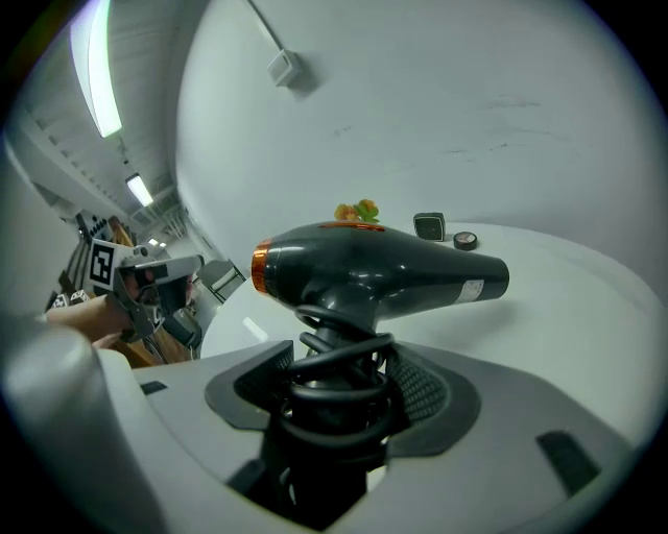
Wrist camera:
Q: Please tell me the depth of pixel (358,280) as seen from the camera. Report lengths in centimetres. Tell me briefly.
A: Around 10 cm.
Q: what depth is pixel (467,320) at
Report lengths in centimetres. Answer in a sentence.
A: It's about 16 cm away.
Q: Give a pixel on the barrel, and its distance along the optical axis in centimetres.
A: (381,271), 10 cm
